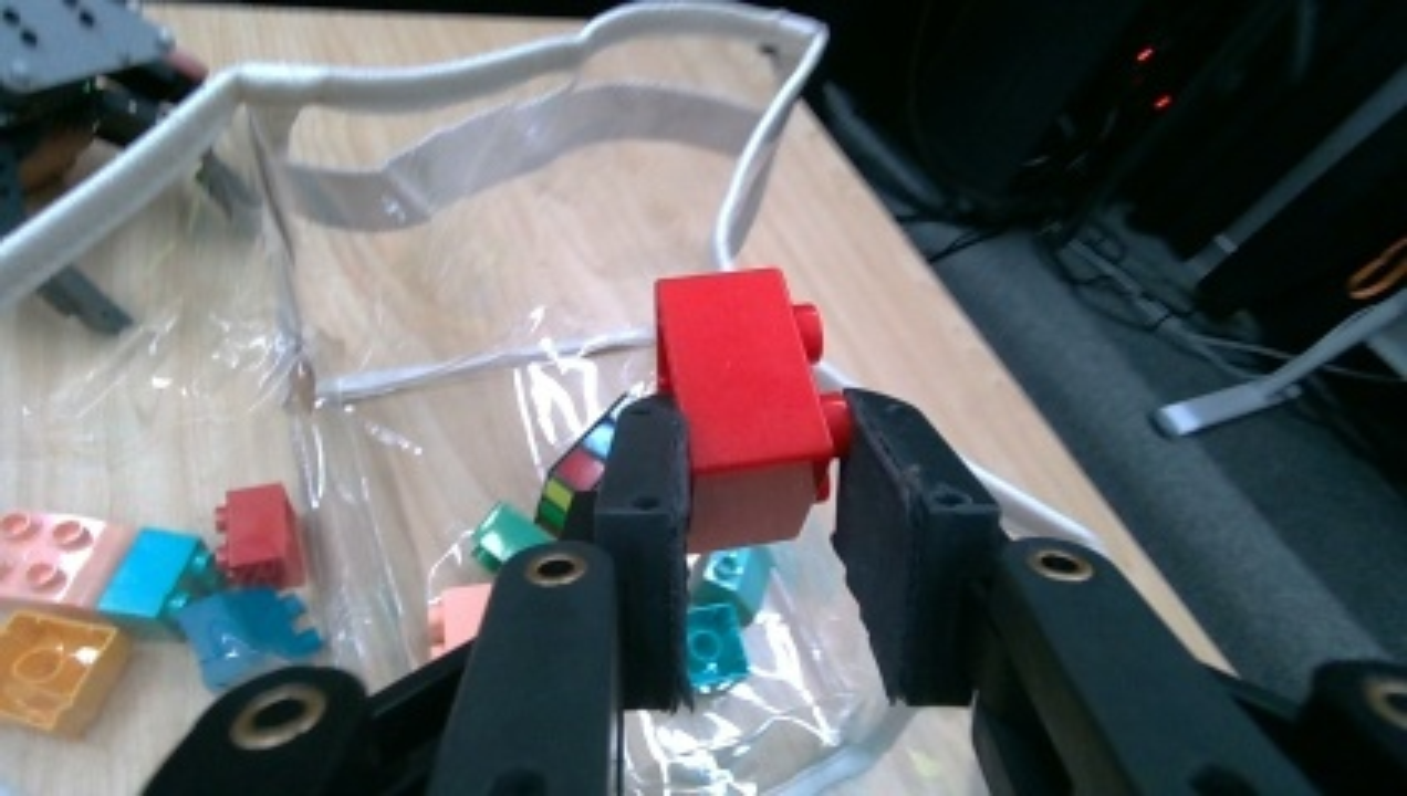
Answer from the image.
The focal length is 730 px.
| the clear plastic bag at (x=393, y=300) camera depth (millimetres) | 380 |
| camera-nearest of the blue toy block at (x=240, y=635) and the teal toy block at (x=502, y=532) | blue toy block |
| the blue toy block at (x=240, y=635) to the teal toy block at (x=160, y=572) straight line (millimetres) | 36 |
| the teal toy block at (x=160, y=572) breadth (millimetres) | 26 |
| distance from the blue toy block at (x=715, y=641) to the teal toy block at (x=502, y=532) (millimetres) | 99 |
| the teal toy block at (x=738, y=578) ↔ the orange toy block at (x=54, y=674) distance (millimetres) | 239 |
